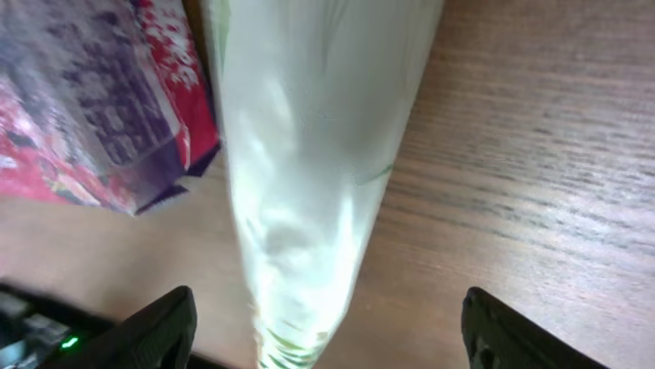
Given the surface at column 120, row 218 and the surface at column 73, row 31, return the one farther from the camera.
The surface at column 120, row 218.
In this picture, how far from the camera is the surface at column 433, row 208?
The depth is 13.6 cm.
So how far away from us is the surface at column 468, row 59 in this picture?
It's 9.6 cm away.
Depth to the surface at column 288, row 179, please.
I'd estimate 9.5 cm.
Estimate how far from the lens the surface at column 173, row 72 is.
About 10.8 cm.
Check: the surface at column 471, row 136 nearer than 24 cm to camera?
Yes
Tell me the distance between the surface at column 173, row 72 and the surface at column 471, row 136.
That's roughly 10.1 cm.
